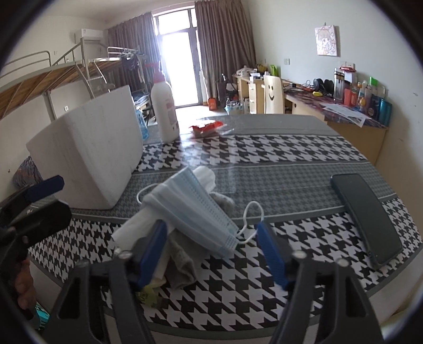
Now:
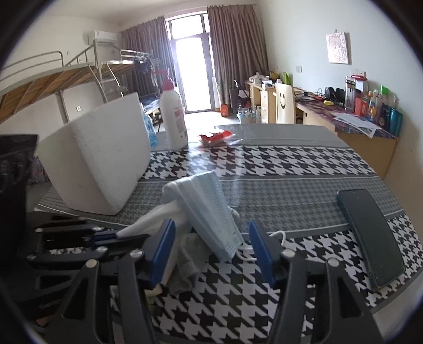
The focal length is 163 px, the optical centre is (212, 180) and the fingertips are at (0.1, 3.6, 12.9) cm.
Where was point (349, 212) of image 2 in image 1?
[344, 195]
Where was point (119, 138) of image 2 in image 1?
[112, 130]
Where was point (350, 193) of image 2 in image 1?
[344, 177]
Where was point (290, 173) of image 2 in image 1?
[284, 159]
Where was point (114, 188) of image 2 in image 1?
[109, 181]
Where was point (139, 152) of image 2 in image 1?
[132, 145]
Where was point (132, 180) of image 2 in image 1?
[126, 173]
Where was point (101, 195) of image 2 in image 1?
[96, 189]
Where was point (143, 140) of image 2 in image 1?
[136, 133]
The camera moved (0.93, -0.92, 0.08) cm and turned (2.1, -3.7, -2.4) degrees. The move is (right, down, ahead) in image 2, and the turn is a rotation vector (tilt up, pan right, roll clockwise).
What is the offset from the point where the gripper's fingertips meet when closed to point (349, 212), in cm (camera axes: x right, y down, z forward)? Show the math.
In image 1: (344, 195)
Lens distortion: too large to triangulate
Depth by eye ~ 15.7 cm
Right of the camera ~ 18.6 cm
Down from the camera ~ 4.3 cm
Offset = (right, down, depth) - fingertips = (18.6, 4.3, 15.7) - (0.1, 3.6, 12.9) = (18.5, 0.7, 2.8) cm
Between the fingers? no
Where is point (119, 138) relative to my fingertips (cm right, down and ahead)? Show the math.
In image 1: (112, 130)
Lens distortion: too large to triangulate
Depth by eye ~ 22.6 cm
Right of the camera ~ -15.0 cm
Down from the camera ~ -6.8 cm
Offset = (right, down, depth) - fingertips = (-15.0, -6.8, 22.6) - (0.1, 3.6, 12.9) = (-15.1, -10.4, 9.7) cm
Between the fingers? no
